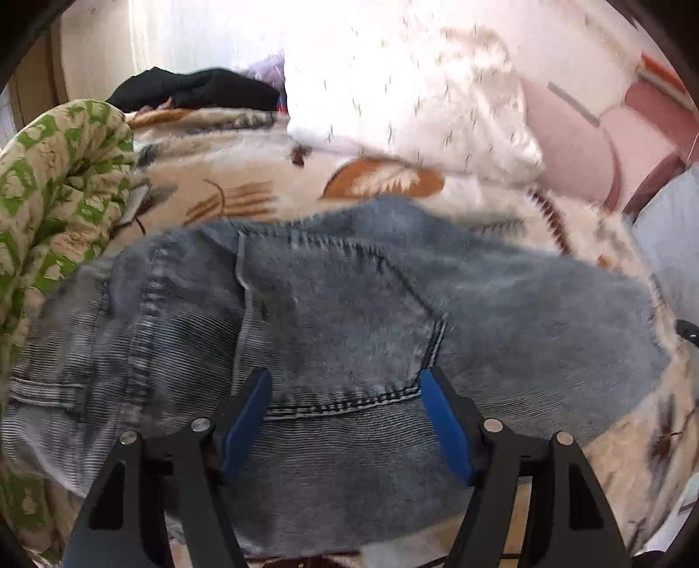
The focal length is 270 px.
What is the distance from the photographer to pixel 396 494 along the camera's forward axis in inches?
3.65

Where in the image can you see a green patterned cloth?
(53, 184)

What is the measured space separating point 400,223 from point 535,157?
0.925 ft

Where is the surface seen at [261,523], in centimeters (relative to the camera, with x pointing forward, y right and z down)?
(7.8, -3.5, 9.3)

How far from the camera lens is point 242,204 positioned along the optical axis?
23.0 cm

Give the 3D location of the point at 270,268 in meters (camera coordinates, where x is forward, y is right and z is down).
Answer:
(0.145, -0.042, -0.017)

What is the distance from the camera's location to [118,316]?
0.324 feet

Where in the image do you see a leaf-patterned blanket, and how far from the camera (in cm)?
(245, 192), 23.9 cm

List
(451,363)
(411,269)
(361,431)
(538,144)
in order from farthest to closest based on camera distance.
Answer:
1. (538,144)
2. (411,269)
3. (451,363)
4. (361,431)

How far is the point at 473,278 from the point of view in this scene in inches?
6.76

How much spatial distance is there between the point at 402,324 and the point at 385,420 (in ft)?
0.18

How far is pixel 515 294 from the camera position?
167 millimetres

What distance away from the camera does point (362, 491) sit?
3.65 inches

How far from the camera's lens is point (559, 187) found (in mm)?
367

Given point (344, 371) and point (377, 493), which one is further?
point (344, 371)

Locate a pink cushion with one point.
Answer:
(568, 140)

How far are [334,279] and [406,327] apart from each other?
0.160 feet

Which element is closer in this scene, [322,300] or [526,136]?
[322,300]

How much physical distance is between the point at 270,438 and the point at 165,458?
0.05 meters

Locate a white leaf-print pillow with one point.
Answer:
[406,96]

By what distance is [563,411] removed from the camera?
0.381 ft

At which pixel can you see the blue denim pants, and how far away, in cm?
[350,315], 14.4 cm
